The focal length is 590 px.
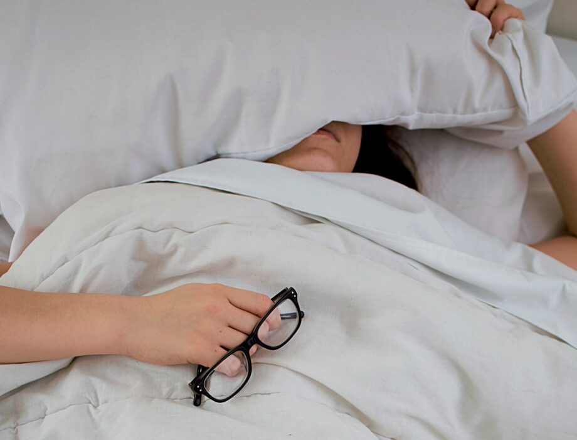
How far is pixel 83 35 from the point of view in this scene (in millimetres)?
772

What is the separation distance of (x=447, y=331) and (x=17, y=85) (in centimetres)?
62

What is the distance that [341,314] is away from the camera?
2.31 feet

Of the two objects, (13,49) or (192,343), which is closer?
(192,343)

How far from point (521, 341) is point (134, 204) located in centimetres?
49

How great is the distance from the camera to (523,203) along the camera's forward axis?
116 cm

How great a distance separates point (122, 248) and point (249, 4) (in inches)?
15.0

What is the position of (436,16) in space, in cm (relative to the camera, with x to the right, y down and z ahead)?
(22, -30, 88)

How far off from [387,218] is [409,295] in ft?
0.47

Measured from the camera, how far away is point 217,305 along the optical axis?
0.65m

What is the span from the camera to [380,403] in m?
0.65

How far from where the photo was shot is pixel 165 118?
815mm

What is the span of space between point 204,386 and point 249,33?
1.54ft

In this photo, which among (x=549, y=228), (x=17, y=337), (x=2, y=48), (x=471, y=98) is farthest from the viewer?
(x=549, y=228)

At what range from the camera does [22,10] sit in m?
0.77

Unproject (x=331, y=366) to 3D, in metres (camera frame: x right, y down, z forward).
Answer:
(0.05, 0.16, 0.66)

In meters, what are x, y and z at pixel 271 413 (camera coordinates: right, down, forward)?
(-0.02, 0.21, 0.63)

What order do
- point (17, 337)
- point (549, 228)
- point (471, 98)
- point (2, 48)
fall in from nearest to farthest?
point (17, 337) → point (2, 48) → point (471, 98) → point (549, 228)

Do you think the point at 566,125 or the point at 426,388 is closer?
the point at 426,388

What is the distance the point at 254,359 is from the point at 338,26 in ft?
1.56

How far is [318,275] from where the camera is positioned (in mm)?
696

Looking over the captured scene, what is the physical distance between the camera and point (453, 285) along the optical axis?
0.80m
